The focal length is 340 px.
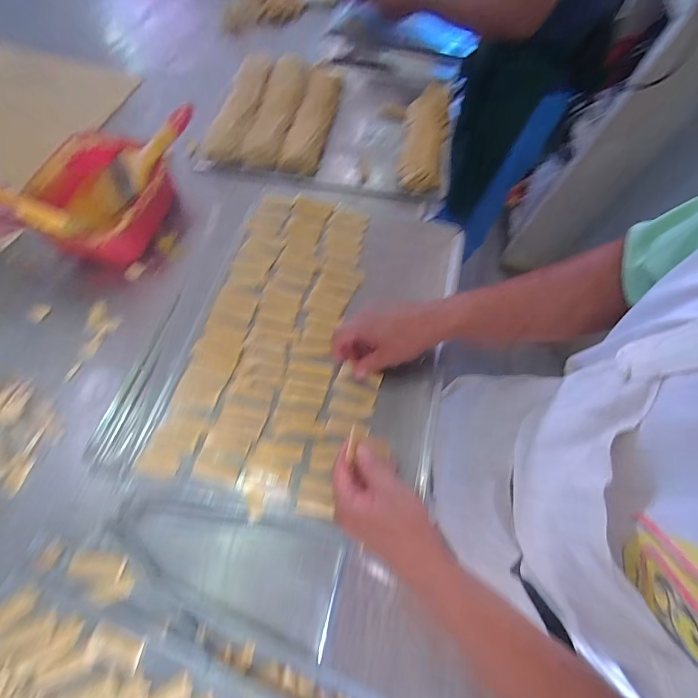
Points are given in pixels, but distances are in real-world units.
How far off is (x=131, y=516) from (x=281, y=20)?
1.09m

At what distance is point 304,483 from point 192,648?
18.8cm

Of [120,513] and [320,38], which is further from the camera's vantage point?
[320,38]

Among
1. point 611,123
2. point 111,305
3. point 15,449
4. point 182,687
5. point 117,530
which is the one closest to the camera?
point 182,687

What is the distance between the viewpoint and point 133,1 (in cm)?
96.3

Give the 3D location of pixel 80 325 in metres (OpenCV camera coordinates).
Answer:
(-0.378, -0.034, 0.486)

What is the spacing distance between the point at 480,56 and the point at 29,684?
1.29 metres

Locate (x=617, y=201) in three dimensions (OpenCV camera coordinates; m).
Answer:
(0.965, -0.530, 1.240)

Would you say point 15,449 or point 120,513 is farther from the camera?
point 15,449

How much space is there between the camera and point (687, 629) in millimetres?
168

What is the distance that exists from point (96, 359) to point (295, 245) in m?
0.32

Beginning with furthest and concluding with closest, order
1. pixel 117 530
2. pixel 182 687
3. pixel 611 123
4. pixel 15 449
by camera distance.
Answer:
pixel 611 123, pixel 15 449, pixel 117 530, pixel 182 687

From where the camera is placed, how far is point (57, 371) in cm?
45.5

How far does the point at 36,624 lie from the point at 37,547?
0.07m

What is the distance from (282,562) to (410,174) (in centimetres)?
61.1

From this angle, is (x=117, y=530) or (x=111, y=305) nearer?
(x=117, y=530)

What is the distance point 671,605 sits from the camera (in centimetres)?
17.6

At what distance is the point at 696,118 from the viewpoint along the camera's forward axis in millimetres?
958

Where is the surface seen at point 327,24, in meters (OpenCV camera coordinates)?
(-0.049, -0.744, 0.792)

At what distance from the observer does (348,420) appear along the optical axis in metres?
0.41

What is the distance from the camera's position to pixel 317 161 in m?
0.62

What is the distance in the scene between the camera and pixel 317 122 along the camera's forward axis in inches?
25.71

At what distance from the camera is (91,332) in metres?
0.48
